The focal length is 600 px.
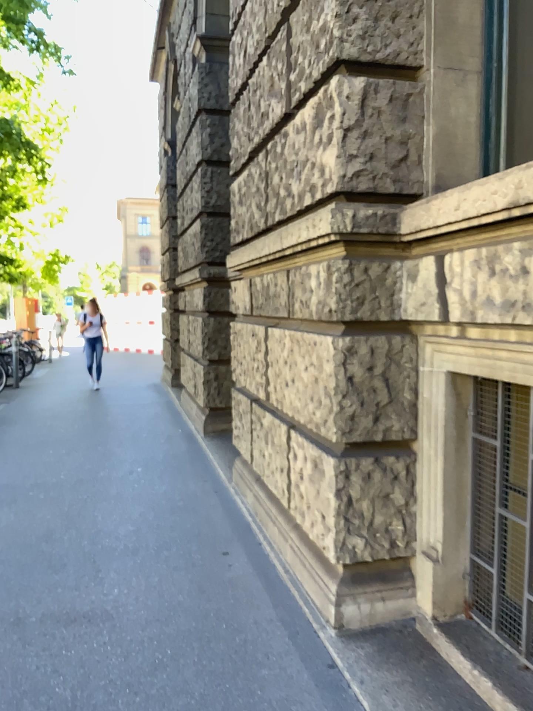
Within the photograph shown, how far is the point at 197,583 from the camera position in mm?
3057

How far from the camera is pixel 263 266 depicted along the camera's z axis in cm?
345

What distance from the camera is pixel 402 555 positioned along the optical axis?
8.52 feet

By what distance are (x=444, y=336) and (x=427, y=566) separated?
99 centimetres

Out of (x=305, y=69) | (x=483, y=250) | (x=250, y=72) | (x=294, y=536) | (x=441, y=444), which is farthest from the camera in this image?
(x=250, y=72)

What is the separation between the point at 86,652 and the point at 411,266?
6.79ft

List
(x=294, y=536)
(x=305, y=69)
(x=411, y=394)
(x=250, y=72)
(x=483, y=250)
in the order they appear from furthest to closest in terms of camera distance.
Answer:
1. (x=250, y=72)
2. (x=294, y=536)
3. (x=305, y=69)
4. (x=411, y=394)
5. (x=483, y=250)

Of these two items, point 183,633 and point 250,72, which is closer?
point 183,633

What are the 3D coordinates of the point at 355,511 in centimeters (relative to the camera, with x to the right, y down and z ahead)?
(37, 66, 250)

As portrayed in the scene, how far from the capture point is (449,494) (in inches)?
92.7

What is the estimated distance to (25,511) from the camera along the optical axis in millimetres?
4234

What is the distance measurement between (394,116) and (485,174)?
44 centimetres

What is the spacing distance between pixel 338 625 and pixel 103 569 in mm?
1397

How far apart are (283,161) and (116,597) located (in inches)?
91.4

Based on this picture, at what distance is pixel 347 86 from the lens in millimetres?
2330

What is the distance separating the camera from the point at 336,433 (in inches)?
96.3

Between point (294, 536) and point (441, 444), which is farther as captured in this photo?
point (294, 536)

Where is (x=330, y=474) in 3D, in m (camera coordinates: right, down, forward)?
(0.26, 0.51, 2.50)

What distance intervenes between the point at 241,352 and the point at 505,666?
8.47ft

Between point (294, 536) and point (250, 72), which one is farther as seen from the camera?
point (250, 72)

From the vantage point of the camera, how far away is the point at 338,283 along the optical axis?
2406mm

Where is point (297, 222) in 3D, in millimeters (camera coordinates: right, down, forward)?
(136, -608, 2777)

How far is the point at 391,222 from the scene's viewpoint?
7.86ft
